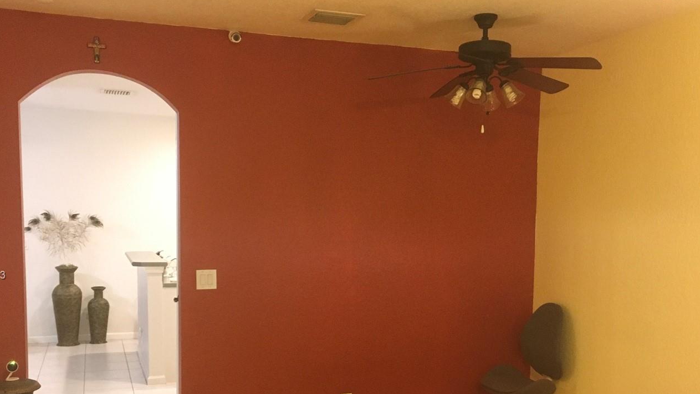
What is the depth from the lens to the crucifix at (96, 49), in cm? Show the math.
Edges: (96, 35), (96, 63)
Physical size across the line of sight ~ 16.6 cm
Size in the image = 63 - 35 = 28 px
Focal length ~ 740 px
Distance from the camera = focal length * physical size / size in the image = 740 * 16.6 / 28 = 438.7 cm
